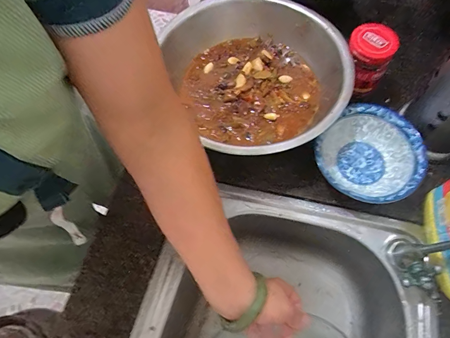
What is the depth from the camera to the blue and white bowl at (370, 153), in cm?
42.9
